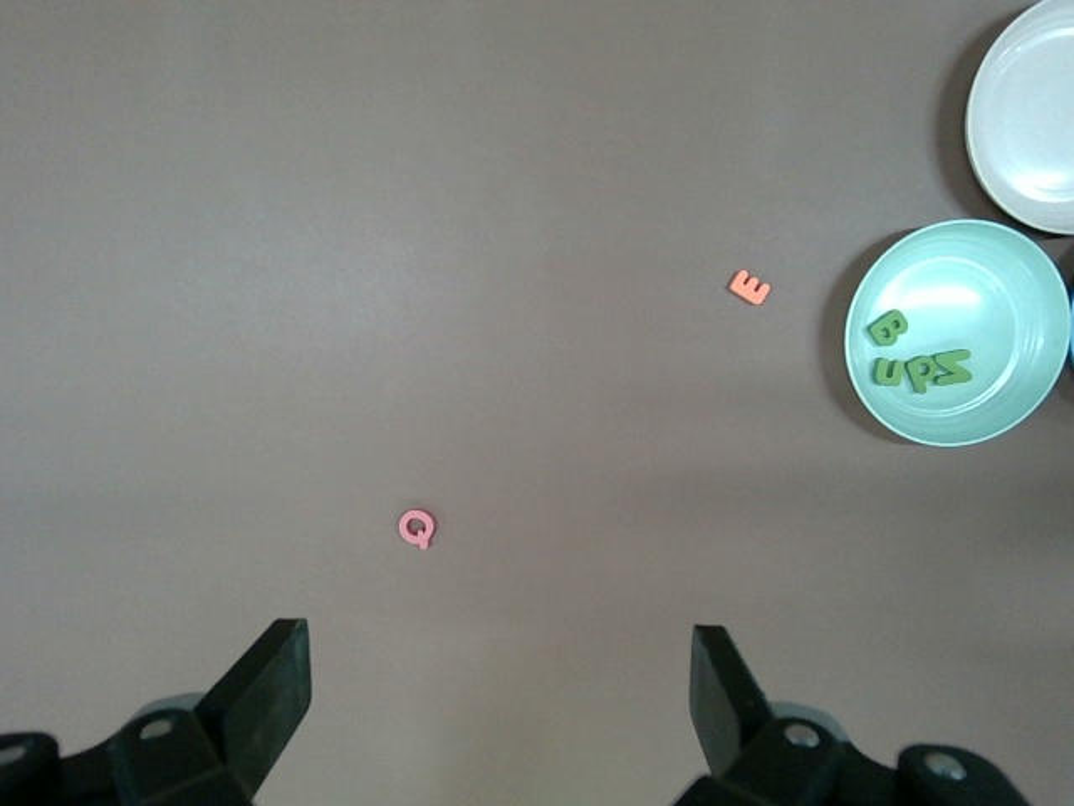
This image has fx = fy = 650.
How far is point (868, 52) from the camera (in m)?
0.564
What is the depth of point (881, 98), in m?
0.569
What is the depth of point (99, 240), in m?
0.589
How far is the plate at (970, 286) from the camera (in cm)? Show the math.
Physical size ≈ 19.6 cm
Opposite edges: (875, 415), (1040, 250)
Apparent size = √((1040 − 875)² + (415 − 250)²) = 233 px
Depth = focal length × physical size ÷ apparent size = 650 × 19.6 ÷ 233 = 54.7 cm
